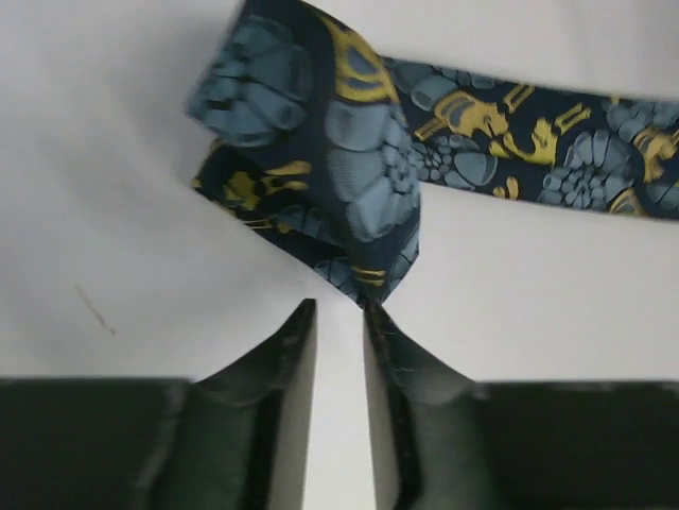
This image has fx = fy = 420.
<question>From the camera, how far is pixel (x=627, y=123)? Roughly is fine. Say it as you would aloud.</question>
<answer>Nineteen centimetres.</answer>
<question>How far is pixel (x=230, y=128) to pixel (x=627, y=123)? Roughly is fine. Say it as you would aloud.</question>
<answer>Nineteen centimetres.</answer>
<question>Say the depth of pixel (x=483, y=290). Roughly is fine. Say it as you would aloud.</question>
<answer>Twenty centimetres.</answer>
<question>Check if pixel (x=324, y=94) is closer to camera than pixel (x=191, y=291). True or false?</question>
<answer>True.</answer>
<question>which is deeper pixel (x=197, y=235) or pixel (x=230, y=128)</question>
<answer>Pixel (x=197, y=235).</answer>
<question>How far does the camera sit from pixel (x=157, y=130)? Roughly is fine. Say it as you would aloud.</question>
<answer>Sixteen centimetres.</answer>
